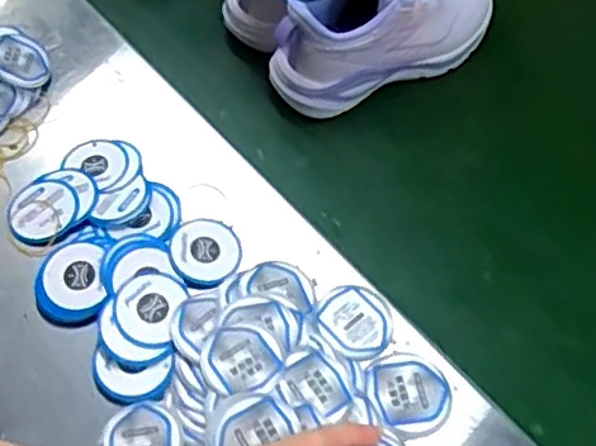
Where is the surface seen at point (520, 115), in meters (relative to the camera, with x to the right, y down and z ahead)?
(0.171, -0.084, 0.588)

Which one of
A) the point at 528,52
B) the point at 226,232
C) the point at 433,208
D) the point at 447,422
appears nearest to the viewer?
the point at 447,422

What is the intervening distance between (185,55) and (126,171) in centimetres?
15.5

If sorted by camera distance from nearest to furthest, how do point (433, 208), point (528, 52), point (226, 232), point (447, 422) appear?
point (447, 422)
point (226, 232)
point (433, 208)
point (528, 52)

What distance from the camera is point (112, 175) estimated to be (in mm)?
505

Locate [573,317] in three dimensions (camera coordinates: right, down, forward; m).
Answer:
(0.178, 0.059, 0.514)

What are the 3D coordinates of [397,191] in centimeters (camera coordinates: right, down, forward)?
(7.3, -2.4, 56.0)

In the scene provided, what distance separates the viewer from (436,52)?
1.937ft

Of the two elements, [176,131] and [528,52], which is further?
[528,52]

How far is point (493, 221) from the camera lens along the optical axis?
54.8 cm

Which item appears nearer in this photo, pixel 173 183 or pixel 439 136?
pixel 173 183

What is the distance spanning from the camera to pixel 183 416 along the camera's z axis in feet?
1.40

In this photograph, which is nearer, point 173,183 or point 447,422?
point 447,422

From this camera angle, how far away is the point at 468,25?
59.9 centimetres

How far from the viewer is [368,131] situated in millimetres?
584

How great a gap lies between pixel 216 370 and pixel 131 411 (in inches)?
2.09

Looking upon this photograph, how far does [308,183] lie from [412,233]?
85mm

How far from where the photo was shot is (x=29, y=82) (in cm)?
52.7

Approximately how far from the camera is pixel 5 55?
52.1 centimetres

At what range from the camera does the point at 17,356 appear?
0.44 m

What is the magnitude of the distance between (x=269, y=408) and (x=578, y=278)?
23.6cm

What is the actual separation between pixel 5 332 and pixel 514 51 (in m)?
0.44

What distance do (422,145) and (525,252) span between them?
108mm
